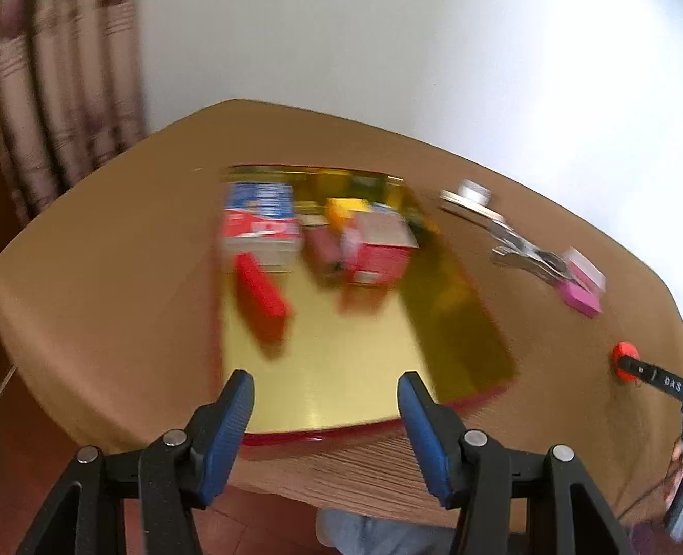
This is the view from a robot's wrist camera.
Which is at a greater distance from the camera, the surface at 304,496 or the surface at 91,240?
It's the surface at 91,240.
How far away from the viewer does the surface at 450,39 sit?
The camera is 16.5 inches from the surface at 450,39.
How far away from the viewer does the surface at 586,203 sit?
The depth is 20.3 inches.
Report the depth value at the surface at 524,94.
I'd estimate 17.2 inches.
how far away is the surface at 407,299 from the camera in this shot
It's 10.9 inches away.
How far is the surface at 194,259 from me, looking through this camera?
The camera is 10.5 inches from the surface at 194,259.
